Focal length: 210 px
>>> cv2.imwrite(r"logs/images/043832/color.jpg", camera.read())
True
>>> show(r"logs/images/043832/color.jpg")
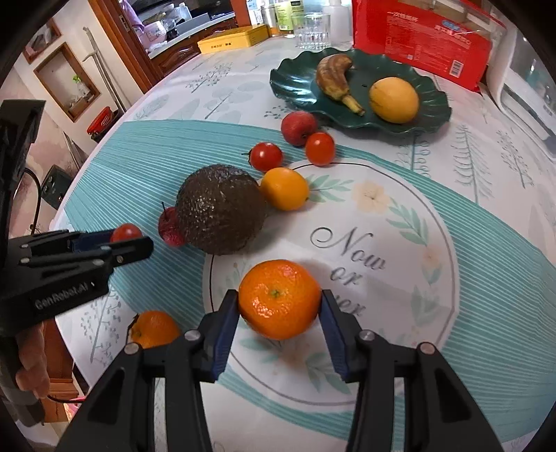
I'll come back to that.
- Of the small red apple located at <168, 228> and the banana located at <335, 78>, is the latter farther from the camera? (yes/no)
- yes
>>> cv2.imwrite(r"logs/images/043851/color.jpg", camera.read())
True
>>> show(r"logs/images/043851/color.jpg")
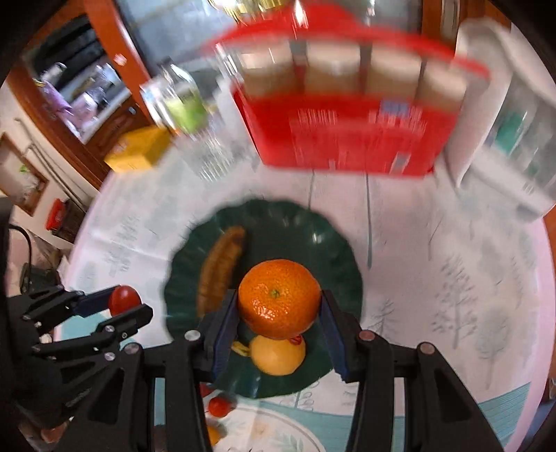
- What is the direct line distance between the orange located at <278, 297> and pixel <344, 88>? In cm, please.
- Best guess: 20.4cm.
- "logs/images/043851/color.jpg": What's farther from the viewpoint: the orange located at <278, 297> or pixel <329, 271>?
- That would be pixel <329, 271>.
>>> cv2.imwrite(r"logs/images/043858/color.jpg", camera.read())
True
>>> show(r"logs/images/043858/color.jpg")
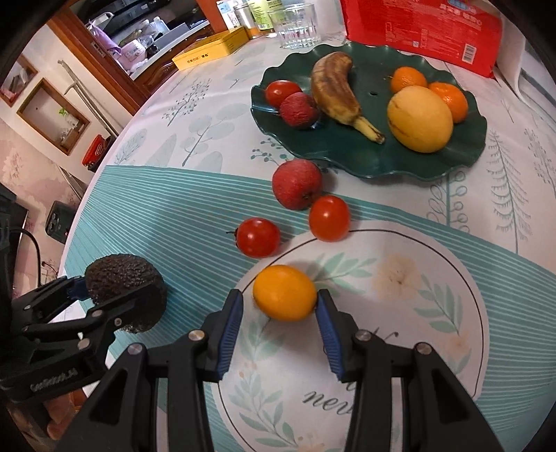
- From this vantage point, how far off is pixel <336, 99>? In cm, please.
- Close to 13.6cm.
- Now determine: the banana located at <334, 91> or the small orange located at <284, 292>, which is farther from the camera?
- The banana, I'd say.
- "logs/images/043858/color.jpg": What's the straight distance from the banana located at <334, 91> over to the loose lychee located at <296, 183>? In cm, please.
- I'd say 9.2cm.
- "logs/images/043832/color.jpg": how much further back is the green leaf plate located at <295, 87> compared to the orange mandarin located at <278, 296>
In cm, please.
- 12.1cm, approximately.
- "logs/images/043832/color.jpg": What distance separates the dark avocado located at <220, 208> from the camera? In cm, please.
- Roughly 11.6cm from the viewpoint.
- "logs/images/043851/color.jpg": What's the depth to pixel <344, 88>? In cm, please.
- Around 16.7cm.
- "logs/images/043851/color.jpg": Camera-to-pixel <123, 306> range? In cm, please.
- Somewhere near 13.3cm.
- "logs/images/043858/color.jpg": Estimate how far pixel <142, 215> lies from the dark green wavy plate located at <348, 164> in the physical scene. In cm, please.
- Just about 21.5cm.
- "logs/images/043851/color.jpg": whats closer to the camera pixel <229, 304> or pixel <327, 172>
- Pixel <229, 304> is the nearer one.
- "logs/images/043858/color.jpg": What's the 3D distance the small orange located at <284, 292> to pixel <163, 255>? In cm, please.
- About 12.8cm.
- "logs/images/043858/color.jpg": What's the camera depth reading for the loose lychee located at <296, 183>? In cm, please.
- About 12.7cm.
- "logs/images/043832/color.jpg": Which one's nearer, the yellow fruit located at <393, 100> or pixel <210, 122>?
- It looks like the yellow fruit located at <393, 100> is nearer.
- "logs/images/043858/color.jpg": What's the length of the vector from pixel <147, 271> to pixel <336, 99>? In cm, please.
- approx 19.3cm
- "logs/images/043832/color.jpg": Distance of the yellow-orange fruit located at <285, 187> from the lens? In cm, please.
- It's 14.6cm away.
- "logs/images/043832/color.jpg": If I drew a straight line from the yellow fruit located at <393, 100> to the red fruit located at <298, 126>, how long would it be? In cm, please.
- 10.1cm
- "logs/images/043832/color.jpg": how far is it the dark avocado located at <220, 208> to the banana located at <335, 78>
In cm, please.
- I'd say 19.7cm.
